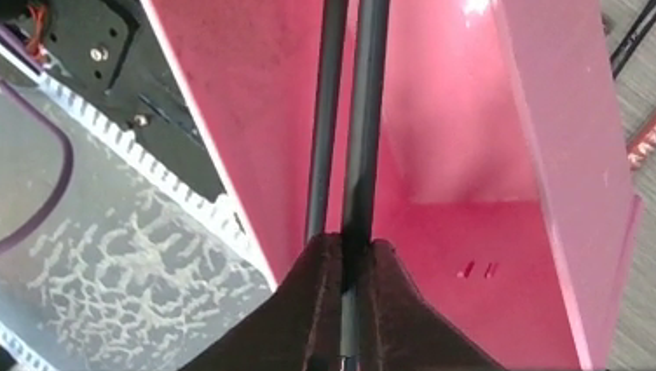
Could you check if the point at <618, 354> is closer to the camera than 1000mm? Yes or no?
Yes.

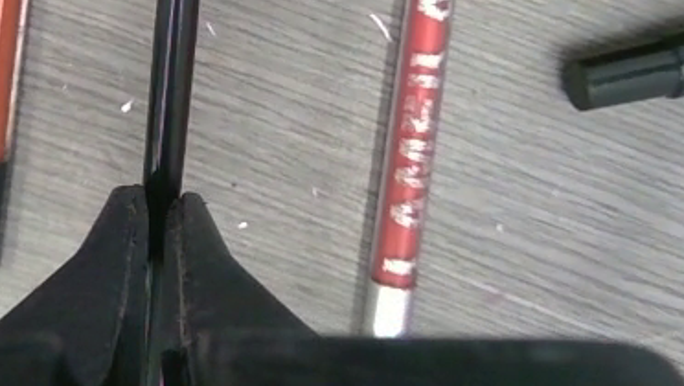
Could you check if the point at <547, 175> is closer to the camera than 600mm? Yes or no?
Yes.

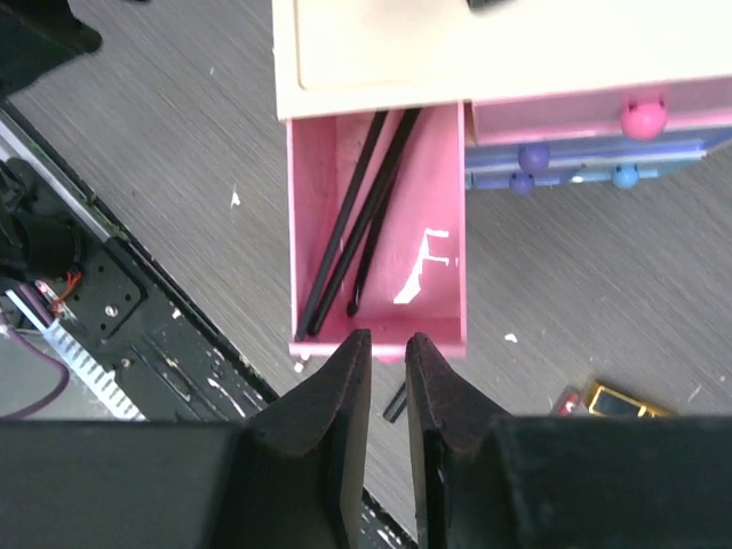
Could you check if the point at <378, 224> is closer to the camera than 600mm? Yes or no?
Yes.

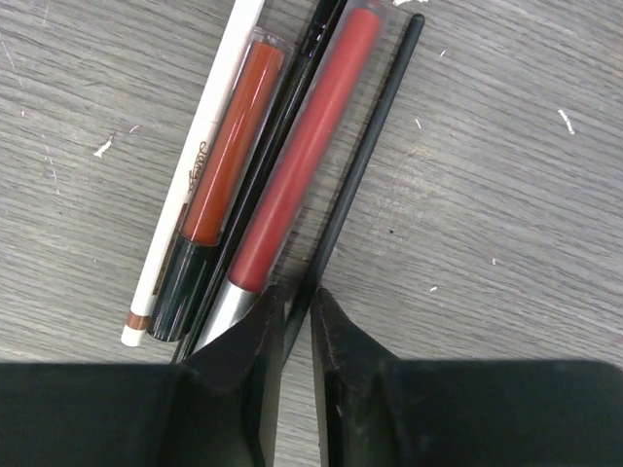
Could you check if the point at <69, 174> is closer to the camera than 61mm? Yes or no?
No.

